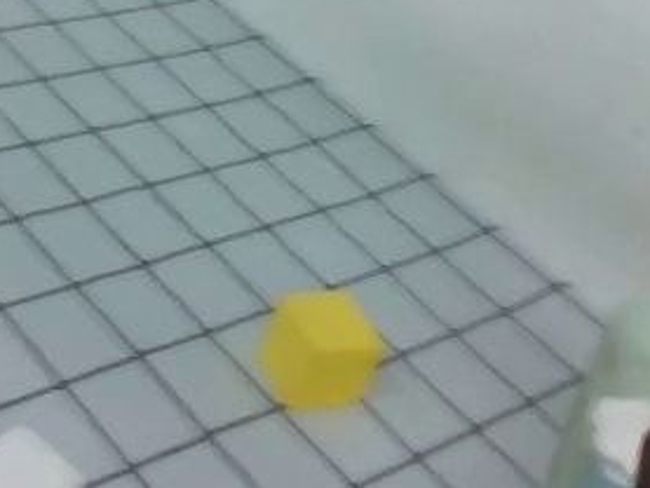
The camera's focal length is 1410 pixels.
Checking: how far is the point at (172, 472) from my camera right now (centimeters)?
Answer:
55.2 centimeters from the camera.
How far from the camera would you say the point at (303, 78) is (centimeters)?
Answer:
82.2 centimeters from the camera.
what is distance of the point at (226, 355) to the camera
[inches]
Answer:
Somewhere near 24.2 inches.
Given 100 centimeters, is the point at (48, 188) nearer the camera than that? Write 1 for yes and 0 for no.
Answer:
1
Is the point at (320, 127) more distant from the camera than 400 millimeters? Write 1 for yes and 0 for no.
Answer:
1
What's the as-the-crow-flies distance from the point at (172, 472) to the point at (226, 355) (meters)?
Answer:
Estimated: 0.075 meters.
